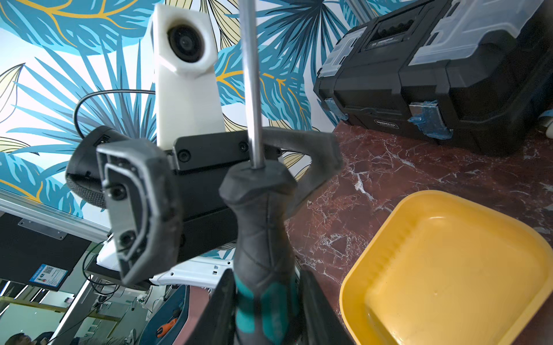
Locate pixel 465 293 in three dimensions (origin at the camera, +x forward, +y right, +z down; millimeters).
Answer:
(266, 266, 158)

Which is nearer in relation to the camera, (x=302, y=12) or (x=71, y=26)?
(x=71, y=26)

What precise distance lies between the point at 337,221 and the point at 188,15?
0.478 m

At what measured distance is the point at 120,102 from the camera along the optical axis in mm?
514

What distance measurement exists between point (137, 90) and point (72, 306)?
2.168 ft

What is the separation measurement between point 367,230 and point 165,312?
811 millimetres

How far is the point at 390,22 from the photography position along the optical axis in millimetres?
397

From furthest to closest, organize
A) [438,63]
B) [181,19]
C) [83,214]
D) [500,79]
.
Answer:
[83,214] > [438,63] > [500,79] > [181,19]

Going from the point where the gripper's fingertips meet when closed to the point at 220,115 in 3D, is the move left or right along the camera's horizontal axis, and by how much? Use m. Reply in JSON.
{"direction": "left", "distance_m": 0.039}

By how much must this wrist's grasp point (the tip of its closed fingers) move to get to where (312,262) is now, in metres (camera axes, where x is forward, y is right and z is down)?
(0.399, 0.102, 0.169)

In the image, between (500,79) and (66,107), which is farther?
(66,107)

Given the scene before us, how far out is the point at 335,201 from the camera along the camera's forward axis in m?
0.527

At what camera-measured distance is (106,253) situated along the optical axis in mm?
325

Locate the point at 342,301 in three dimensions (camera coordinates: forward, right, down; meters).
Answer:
(0.324, 0.119, 0.206)

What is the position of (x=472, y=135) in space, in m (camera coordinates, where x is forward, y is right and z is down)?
(0.293, 0.304, -0.049)

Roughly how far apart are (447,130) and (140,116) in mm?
687

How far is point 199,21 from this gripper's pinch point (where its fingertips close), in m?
0.150

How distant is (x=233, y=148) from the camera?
0.434ft

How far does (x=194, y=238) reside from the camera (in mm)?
112

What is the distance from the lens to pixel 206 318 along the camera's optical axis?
5.5 centimetres

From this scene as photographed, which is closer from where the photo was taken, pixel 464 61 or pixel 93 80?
pixel 464 61

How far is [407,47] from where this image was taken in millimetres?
322

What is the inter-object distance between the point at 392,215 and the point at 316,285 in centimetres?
32.2

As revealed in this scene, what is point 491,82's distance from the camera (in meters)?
0.227

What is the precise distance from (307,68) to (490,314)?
655 mm

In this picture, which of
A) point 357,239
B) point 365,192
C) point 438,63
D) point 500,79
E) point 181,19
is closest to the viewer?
point 181,19

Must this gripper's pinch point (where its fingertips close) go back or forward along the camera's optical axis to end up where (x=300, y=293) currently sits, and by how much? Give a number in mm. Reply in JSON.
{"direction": "back", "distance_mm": 31}
